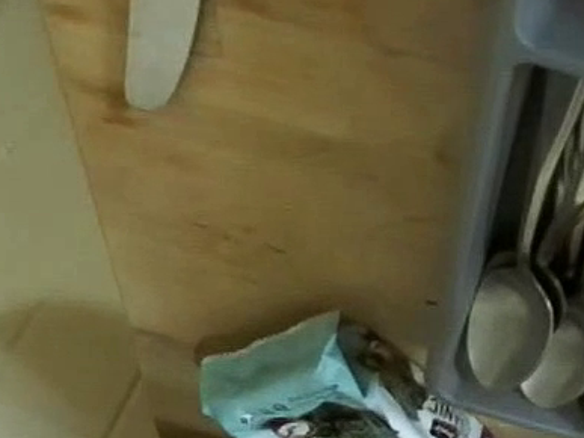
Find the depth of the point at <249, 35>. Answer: 38.8cm
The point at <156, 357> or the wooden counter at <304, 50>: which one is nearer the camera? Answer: the wooden counter at <304, 50>
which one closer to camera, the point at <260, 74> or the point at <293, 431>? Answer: the point at <260, 74>
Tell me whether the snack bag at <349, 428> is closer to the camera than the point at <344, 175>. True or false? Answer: false
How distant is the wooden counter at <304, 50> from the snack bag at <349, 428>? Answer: 18.1cm
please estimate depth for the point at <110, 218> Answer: 49.5cm
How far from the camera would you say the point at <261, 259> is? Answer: 48.0cm
